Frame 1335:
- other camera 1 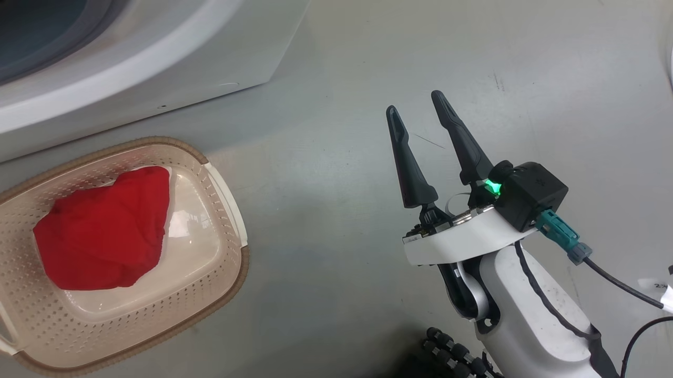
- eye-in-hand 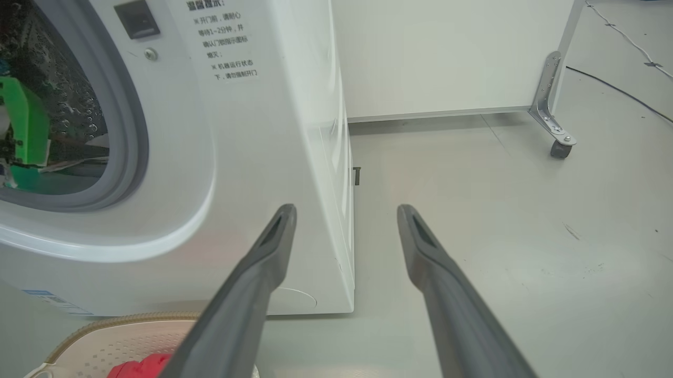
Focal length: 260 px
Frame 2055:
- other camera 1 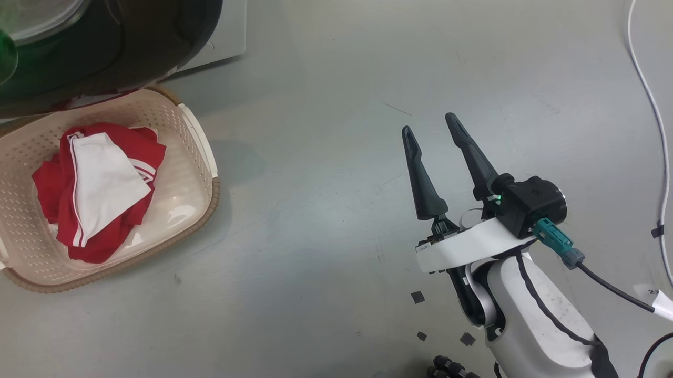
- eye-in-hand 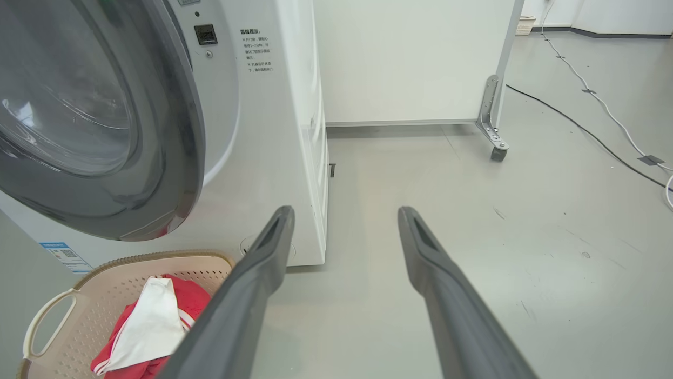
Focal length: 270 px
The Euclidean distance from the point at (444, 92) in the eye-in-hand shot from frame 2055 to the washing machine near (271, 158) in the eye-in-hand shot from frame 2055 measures 73.7 centimetres.
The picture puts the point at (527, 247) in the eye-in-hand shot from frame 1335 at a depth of 49.9 centimetres.
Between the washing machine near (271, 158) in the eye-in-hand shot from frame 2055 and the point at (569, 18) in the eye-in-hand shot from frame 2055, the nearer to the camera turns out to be the washing machine near (271, 158) in the eye-in-hand shot from frame 2055.
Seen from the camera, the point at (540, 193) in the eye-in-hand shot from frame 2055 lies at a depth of 72.8 centimetres.
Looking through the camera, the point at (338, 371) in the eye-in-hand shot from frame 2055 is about 41.9 centimetres away.
